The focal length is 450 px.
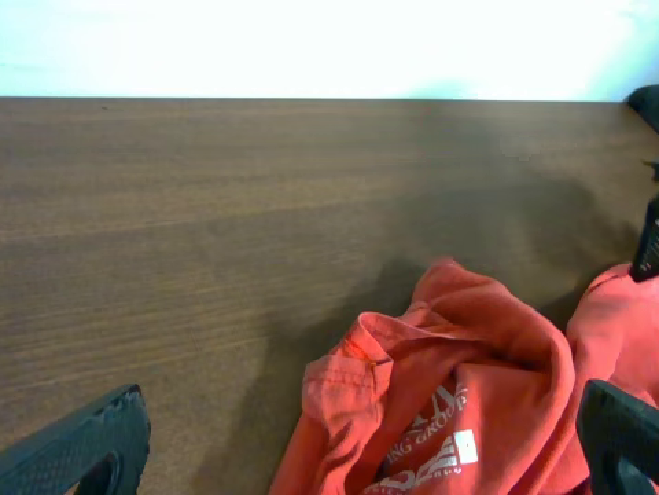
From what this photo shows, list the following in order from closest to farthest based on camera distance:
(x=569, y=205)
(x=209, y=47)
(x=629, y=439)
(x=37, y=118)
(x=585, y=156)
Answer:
(x=629, y=439), (x=37, y=118), (x=209, y=47), (x=569, y=205), (x=585, y=156)

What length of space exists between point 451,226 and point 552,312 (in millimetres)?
117

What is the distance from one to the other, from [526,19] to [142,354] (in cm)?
52.1

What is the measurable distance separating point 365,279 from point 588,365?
173mm

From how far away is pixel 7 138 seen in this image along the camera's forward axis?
0.35m

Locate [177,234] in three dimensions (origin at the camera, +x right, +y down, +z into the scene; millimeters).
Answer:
(-109, -9, 332)

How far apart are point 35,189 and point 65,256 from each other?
64mm

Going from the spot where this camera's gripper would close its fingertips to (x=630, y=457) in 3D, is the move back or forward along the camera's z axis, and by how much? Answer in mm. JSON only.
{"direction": "back", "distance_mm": 21}

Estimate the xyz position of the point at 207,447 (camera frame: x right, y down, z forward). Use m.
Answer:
(-0.066, 0.110, 0.250)

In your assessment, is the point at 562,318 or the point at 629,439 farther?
the point at 562,318

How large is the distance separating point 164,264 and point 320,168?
0.17 m

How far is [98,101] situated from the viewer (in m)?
0.40

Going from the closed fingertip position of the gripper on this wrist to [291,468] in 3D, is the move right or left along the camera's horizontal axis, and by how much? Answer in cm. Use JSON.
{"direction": "left", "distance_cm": 2.7}

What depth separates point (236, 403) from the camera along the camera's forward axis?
0.27 metres

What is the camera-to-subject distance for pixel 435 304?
12.28 inches

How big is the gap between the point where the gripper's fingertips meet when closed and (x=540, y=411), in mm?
176

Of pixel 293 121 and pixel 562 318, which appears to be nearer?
pixel 562 318

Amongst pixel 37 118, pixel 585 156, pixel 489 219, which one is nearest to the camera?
pixel 37 118

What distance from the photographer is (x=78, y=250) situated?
1.002 feet

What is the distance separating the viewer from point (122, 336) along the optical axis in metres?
0.28

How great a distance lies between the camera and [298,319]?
0.31m

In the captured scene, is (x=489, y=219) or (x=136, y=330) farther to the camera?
(x=489, y=219)

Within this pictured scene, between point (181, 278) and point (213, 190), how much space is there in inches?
3.40

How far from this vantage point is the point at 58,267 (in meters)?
0.29

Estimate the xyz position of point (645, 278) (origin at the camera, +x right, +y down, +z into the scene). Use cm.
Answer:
(29.0, 2.8, 38.3)

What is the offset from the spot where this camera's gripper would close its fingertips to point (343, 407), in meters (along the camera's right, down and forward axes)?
(0.001, 0.057, 0.158)

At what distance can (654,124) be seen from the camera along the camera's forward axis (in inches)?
26.61
